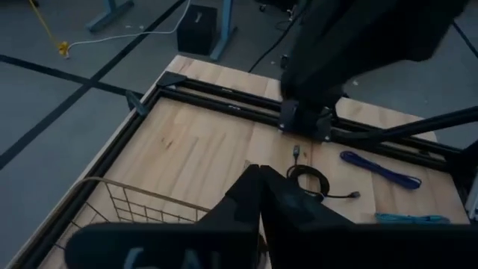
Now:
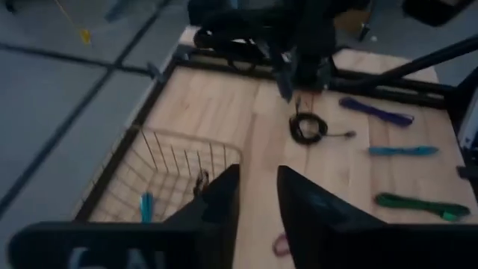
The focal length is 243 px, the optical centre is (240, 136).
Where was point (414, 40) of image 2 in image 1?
[390, 90]
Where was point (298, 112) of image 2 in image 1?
[296, 164]
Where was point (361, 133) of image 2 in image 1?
[365, 194]
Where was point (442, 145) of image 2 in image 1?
[451, 215]
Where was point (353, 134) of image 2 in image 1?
[358, 195]
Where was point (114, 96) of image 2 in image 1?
[85, 115]
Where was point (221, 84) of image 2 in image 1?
[210, 123]
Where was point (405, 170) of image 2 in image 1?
hidden
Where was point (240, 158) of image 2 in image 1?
hidden
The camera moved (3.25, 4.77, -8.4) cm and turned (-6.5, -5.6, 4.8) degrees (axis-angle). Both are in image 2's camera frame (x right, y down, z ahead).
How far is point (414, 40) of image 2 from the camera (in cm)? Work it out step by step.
In image 1: (390, 90)
Lens distortion: small
Without the rotation = (390, 90) rotated by (6.5, 5.6, -4.8) degrees = (425, 41)
Disparity in x = 425 − 414 = 11 px
Pixels from centre = 425 − 240 = 185 px
Depth = (focal length × move right − pixels from centre × move ahead) ÷ disparity = (243 × 3.25 − 185 × (-8.4)) ÷ 11 = (789.75 − (-1554)) ÷ 11 = 2343.75 ÷ 11 = 213.1 cm
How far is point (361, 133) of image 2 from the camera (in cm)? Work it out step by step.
In image 1: (365, 194)
Lens distortion: small
Without the rotation = (365, 194) rotated by (6.5, 5.6, -4.8) degrees = (398, 156)
Disparity in x = 398 − 361 = 37 px
Pixels from centre = 398 − 240 = 158 px
Depth = (focal length × move right − pixels from centre × move ahead) ÷ disparity = (243 × 3.25 − 158 × (-8.4)) ÷ 37 = (789.75 − (-1327.2)) ÷ 37 = 2116.95 ÷ 37 = 57.2 cm
